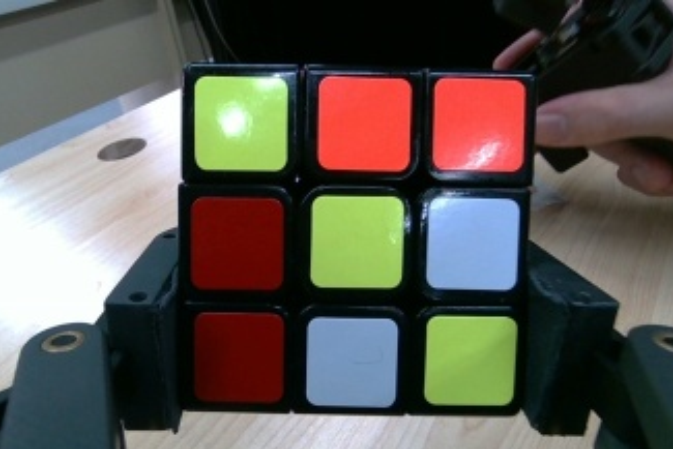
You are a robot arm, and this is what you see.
the cube at [357, 241] grasp width ... 6.1 cm
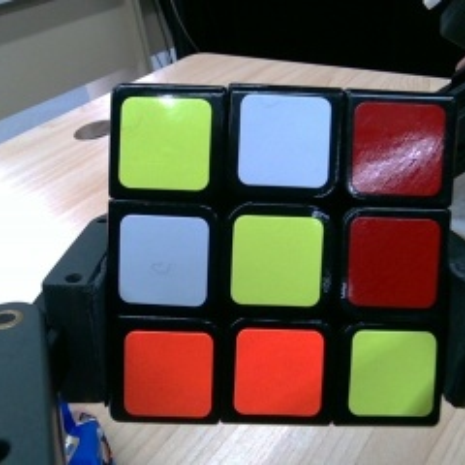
the puzzle cube at [278, 254] grasp width ... 6.0 cm
